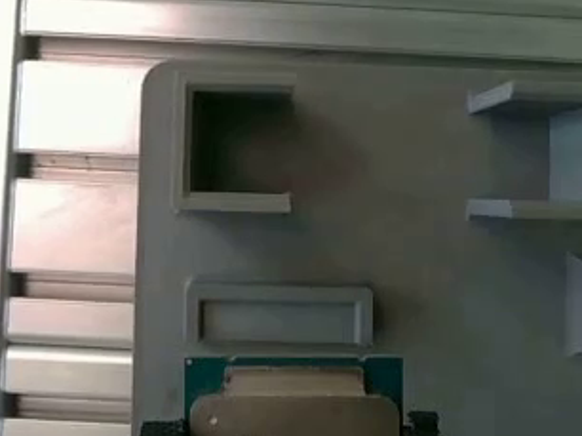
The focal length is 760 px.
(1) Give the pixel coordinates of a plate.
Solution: (442,261)
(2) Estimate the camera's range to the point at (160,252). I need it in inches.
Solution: 9.6 inches
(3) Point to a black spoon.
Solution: no black spoon visible
